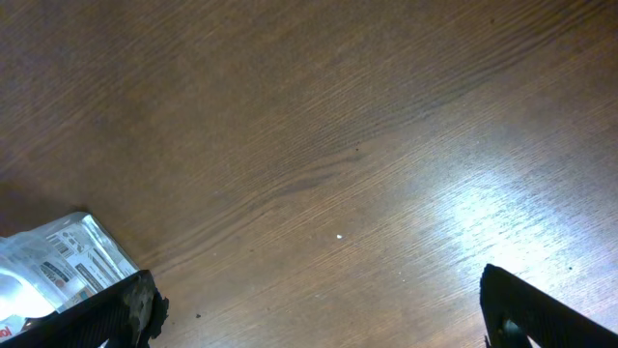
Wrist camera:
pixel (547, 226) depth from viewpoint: 315 mm
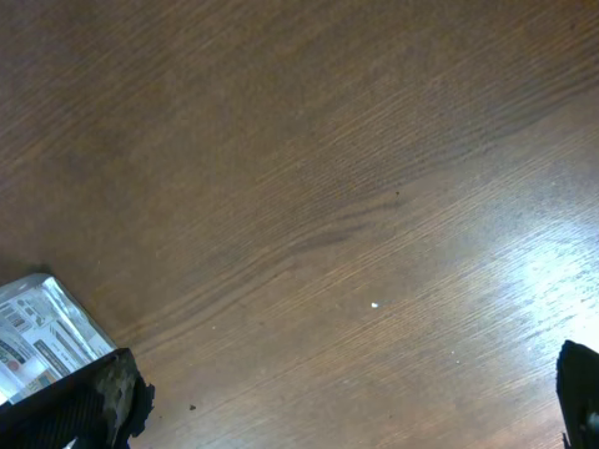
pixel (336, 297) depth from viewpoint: 319 mm
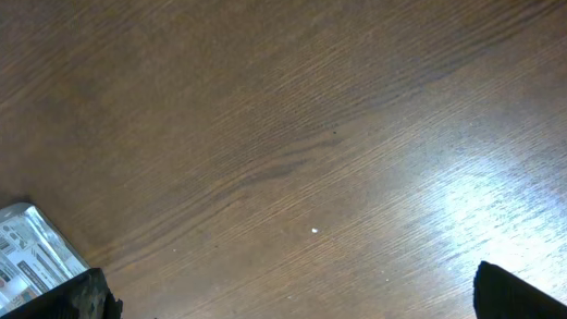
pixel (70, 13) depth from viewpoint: 279 mm
